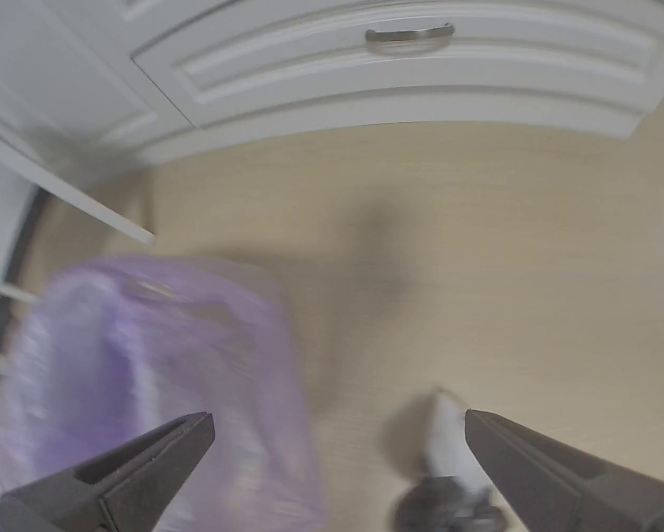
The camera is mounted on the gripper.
Measured from the camera, the surface at 149,241 is 50.0 centimetres away.
Measured from the camera, the surface at 500,236 is 32.9 centimetres away.
Measured from the camera, the surface at 250,40 is 30.1 centimetres away.
Measured from the camera, the surface at 495,359 is 28.4 centimetres away.
Measured from the camera, the surface at 404,48 is 29.4 centimetres away.
